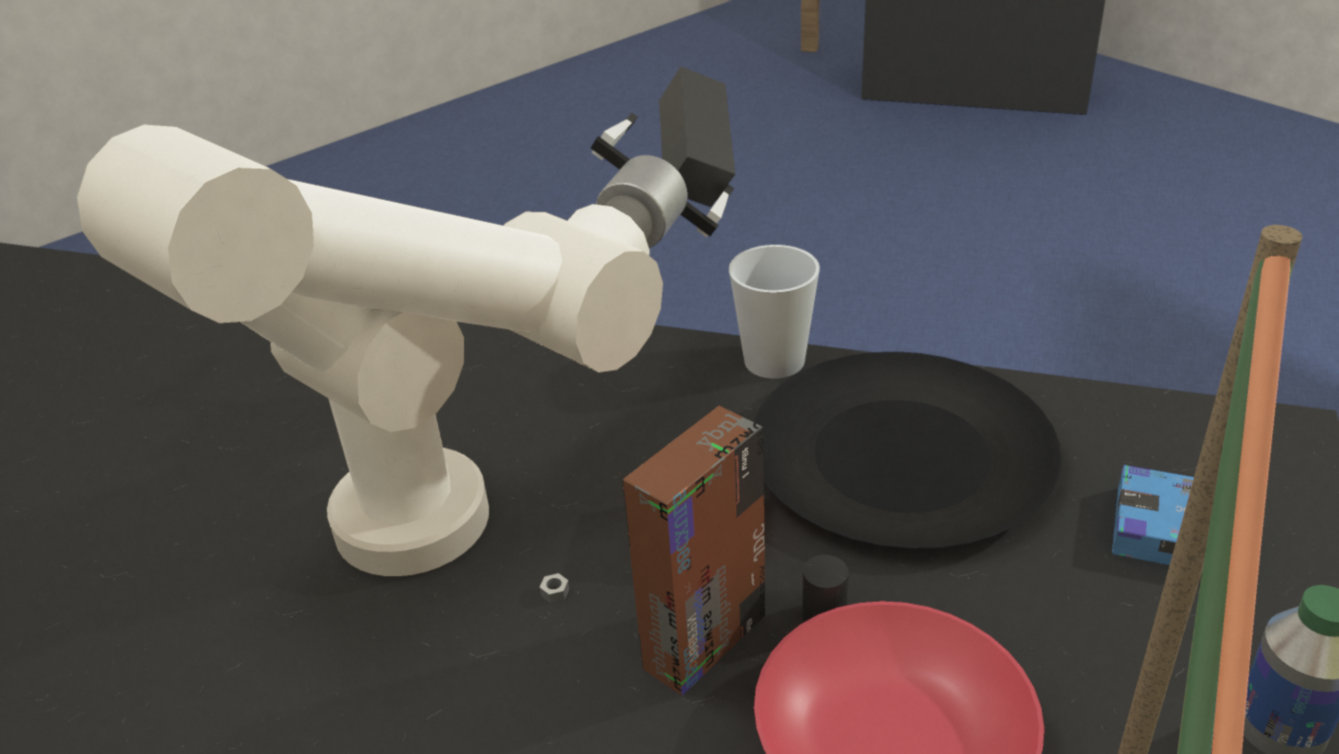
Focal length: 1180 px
Question: I'd like to know the distance between the cylinder @ (823, 586) and the bottle @ (1296, 677). Tell me briefly.
Answer: Around 30.1 cm, point to point.

Question: what is distance between the cup @ (774, 311) and the box @ (697, 546)
Answer in a sentence.
Answer: I get 35.0 cm.

Question: Between the cylinder @ (823, 586) and the point at (1206, 742), which is nearer the lens? Answer in a sentence.
Answer: The point at (1206, 742) is closer.

Question: Give me the difference in range between the point at (234, 349) and the bottle @ (1296, 677), the first being farther. Tell me briefly.
Answer: By about 49.2 cm.

Question: What is the distance between the point at (158, 703) and the point at (566, 210), measured point to point? Tell me briefly.
Answer: roughly 251.2 cm

Question: How far is the point at (158, 703) from where the picture was taken? Answer in a sentence.
Answer: It's roughly 85.4 cm from the lens.

